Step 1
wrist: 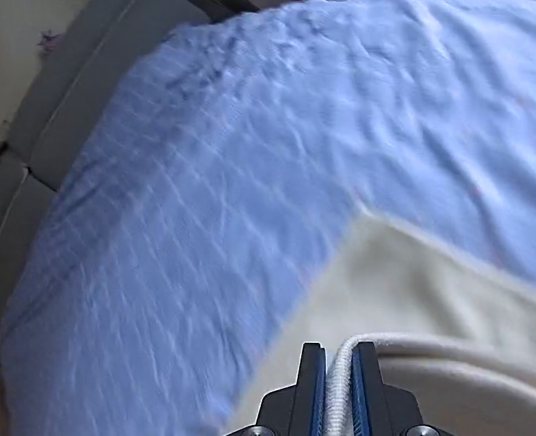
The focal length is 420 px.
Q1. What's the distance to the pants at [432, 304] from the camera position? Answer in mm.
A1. 305

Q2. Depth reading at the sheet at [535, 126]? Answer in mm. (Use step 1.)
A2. 310

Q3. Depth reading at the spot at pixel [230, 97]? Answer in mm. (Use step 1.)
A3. 820

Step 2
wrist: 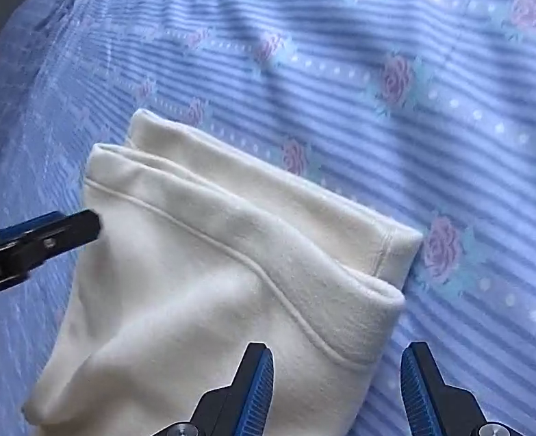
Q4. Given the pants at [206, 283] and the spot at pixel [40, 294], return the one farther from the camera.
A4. spot at pixel [40, 294]

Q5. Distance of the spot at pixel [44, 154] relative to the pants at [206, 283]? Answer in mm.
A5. 422

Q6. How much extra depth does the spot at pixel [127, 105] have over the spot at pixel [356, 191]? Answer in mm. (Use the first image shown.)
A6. 841

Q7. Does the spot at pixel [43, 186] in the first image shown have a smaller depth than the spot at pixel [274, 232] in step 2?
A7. no

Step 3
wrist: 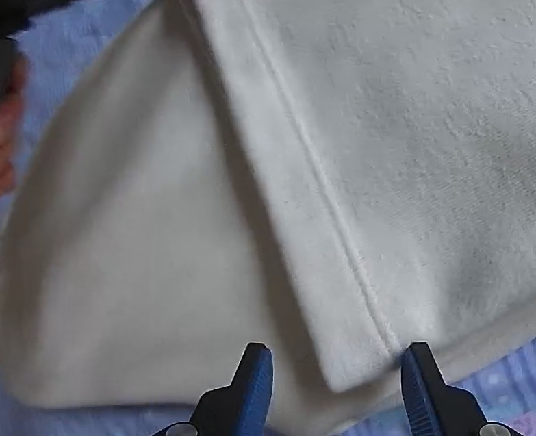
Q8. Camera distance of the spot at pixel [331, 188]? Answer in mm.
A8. 159

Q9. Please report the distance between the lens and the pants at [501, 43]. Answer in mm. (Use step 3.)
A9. 117

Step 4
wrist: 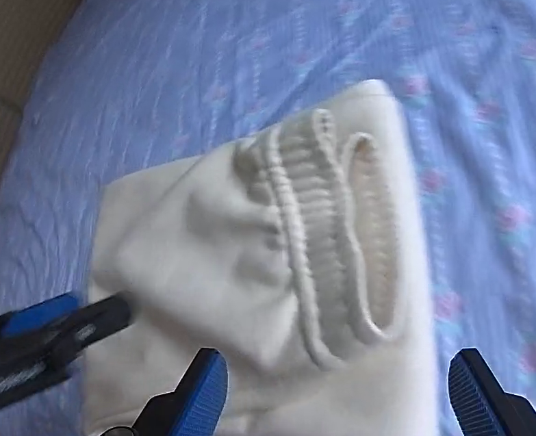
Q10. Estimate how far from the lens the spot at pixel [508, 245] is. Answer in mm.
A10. 217

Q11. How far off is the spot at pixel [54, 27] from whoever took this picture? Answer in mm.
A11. 1798

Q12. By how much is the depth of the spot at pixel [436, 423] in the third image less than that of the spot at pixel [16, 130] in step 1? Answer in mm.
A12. 1455

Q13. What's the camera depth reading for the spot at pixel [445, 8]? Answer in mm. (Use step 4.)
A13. 313

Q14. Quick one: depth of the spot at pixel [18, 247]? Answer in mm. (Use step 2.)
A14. 179

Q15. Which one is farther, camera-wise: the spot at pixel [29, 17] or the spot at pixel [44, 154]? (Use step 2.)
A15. spot at pixel [29, 17]

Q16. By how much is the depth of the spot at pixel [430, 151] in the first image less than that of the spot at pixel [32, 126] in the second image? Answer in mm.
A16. 223

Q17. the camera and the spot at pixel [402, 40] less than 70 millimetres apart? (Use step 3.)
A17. no

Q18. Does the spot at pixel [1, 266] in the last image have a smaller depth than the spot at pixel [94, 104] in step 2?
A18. no

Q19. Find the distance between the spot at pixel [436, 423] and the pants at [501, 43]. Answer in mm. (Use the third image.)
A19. 120

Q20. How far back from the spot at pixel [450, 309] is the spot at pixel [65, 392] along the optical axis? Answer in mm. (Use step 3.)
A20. 155

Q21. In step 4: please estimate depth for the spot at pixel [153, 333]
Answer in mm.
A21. 326

